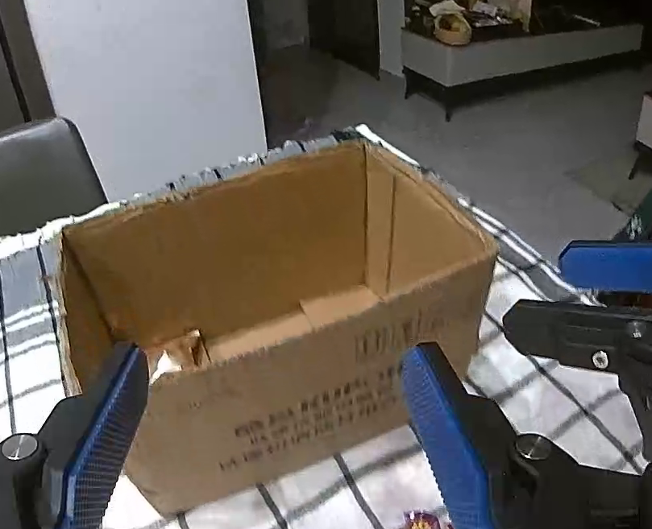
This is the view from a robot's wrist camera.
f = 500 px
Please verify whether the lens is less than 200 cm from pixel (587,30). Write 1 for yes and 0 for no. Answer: 0
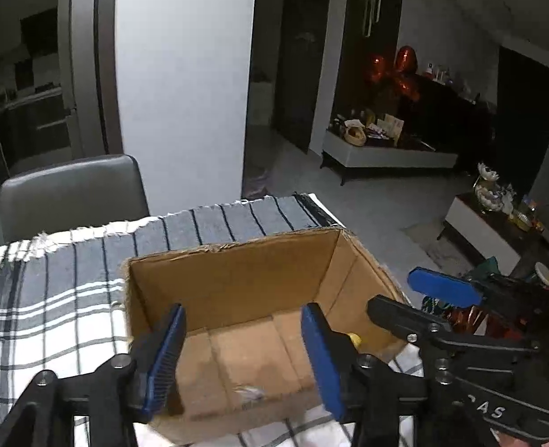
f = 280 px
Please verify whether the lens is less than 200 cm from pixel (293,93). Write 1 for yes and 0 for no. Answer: 0
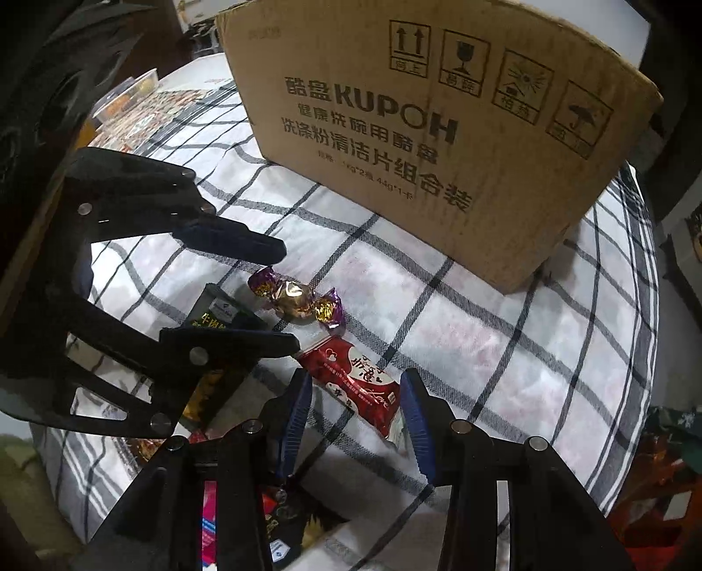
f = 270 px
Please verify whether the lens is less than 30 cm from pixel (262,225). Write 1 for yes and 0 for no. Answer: 1
